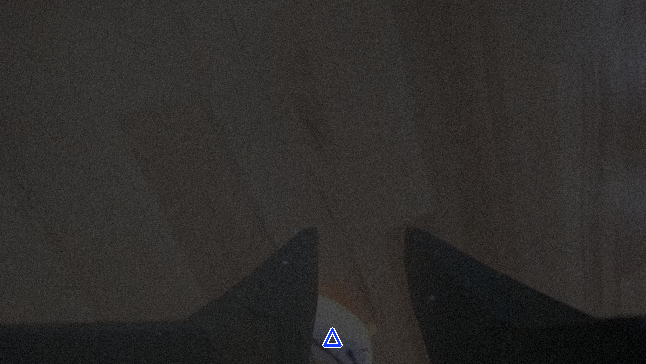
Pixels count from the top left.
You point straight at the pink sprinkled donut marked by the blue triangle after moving 0 inches left and 3 inches down.
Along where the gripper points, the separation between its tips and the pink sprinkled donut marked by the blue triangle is 2 inches.
